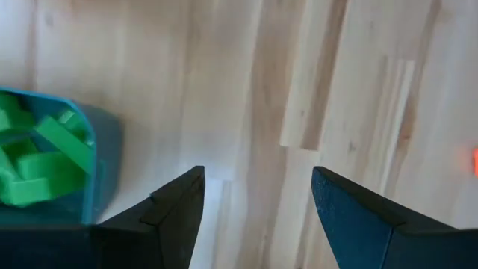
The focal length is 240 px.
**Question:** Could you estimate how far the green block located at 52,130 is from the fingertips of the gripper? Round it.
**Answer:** 22 centimetres

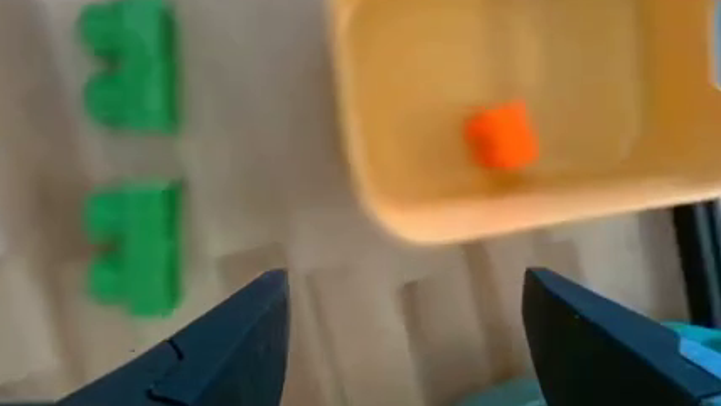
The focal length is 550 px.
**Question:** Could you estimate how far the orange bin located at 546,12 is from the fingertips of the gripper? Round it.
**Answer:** 26 centimetres

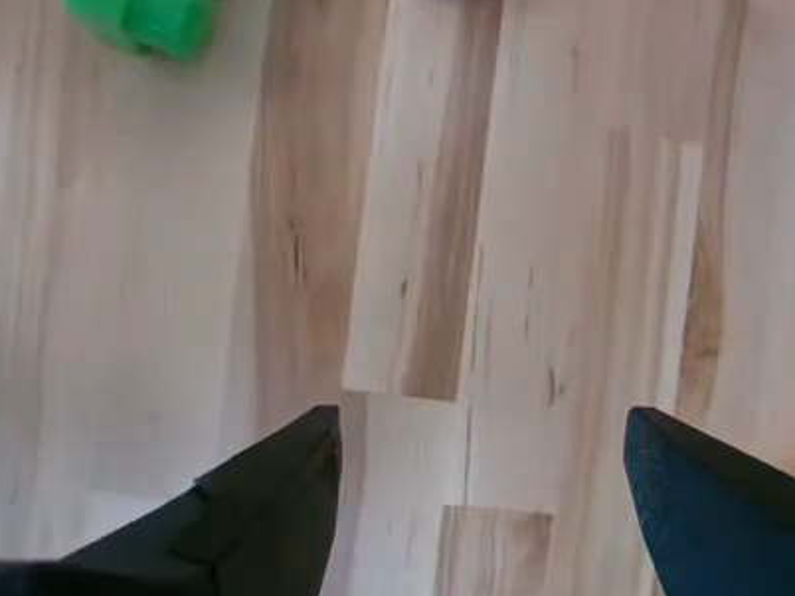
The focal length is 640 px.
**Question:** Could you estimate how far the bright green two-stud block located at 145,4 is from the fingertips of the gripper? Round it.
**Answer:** 20 centimetres

